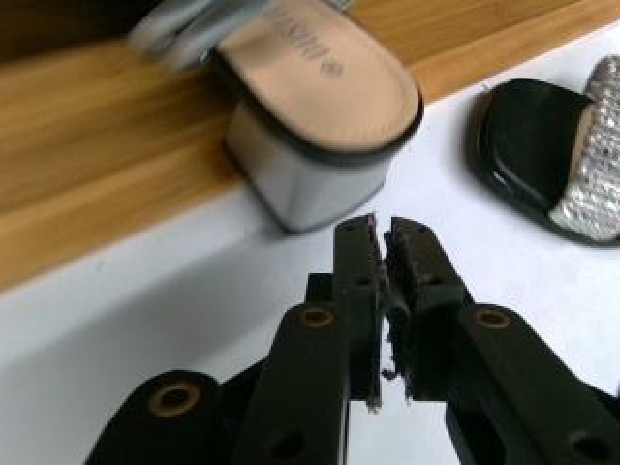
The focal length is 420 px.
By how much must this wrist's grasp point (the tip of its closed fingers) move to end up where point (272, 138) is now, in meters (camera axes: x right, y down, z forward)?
(-0.031, -0.034, 0.015)

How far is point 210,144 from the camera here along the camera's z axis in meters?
0.17

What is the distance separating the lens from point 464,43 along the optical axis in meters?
0.23

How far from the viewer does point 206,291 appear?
0.16m

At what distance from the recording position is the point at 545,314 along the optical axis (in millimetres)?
185

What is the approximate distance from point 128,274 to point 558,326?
18.4 cm

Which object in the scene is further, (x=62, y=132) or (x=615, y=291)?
(x=615, y=291)

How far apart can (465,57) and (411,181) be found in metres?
0.08

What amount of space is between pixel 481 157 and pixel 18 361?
195 millimetres

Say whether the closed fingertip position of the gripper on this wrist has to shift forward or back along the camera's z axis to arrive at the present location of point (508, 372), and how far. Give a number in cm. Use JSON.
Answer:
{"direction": "back", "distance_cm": 5.3}

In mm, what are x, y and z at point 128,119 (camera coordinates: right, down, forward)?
(-69, -44, 166)

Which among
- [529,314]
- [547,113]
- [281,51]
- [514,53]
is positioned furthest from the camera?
[514,53]

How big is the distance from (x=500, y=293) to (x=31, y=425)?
0.589 feet

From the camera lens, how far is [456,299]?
7.9cm

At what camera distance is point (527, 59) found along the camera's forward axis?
240mm

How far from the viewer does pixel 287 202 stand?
0.15 meters

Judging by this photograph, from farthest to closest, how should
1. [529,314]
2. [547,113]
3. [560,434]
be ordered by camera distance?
[547,113], [529,314], [560,434]

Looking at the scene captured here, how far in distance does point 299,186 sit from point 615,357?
6.73 inches

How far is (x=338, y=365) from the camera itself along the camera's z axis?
0.203 feet

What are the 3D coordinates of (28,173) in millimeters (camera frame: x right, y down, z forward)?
(-96, -20, 151)

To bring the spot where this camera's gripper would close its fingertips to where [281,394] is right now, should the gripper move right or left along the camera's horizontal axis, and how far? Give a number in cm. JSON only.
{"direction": "left", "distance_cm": 2.3}

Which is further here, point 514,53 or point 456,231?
point 514,53

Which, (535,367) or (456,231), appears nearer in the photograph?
(535,367)

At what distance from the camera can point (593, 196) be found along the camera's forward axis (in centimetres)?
17.8

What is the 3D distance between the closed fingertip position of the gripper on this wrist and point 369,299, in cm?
3.2

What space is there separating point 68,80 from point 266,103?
9.4cm

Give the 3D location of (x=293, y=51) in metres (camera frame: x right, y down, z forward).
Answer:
(-0.005, -0.056, 0.130)
